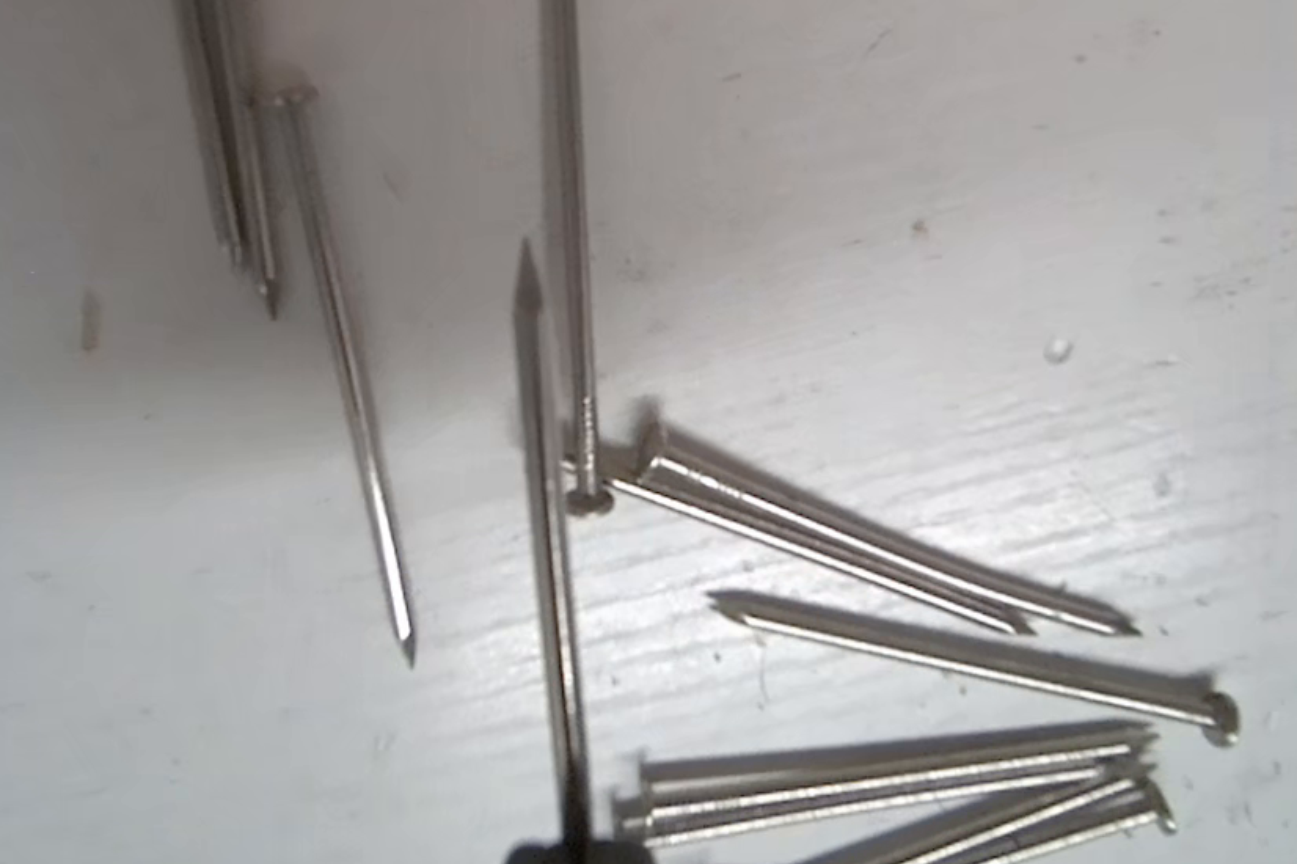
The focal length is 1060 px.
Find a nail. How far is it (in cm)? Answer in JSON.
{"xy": [1186, 698], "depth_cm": 15.1}
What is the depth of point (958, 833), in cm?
15.5
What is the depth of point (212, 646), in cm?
14.7
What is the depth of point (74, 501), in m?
0.141
